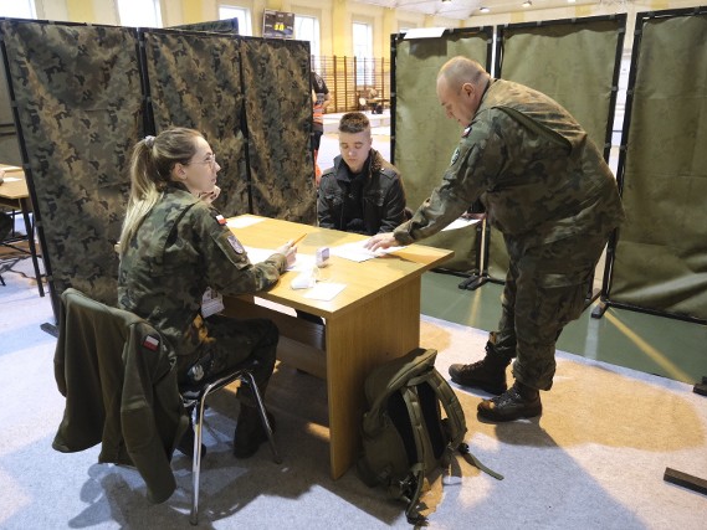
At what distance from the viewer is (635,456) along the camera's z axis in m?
2.09

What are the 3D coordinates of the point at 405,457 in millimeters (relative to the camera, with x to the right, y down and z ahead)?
(183, 675, 1886)

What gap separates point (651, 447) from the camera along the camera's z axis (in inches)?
84.4

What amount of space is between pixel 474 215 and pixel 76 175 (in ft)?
7.12

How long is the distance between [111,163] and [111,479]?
1844mm

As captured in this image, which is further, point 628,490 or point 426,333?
point 426,333

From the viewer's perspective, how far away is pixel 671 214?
313 centimetres

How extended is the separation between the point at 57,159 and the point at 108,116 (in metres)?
0.38

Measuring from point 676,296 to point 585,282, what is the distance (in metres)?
1.51

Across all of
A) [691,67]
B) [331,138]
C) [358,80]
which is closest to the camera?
[691,67]

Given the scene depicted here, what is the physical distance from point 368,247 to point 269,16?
1188 cm

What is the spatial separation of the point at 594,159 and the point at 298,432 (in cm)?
162

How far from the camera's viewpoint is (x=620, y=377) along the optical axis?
2.65m

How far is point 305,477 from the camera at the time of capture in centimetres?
203

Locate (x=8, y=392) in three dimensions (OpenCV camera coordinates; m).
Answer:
(-1.70, 0.63, 2.66)

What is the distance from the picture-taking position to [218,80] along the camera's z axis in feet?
11.9

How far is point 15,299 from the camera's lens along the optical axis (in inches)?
153

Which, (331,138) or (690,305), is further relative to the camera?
(331,138)

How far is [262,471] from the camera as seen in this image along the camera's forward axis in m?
2.08

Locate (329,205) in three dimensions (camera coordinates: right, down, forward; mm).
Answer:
(-133, -338, 3050)

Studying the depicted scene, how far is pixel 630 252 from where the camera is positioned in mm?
3328

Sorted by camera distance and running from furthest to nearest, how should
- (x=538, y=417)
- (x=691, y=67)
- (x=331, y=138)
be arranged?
(x=331, y=138) > (x=691, y=67) > (x=538, y=417)

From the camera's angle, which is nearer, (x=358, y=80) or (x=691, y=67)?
(x=691, y=67)
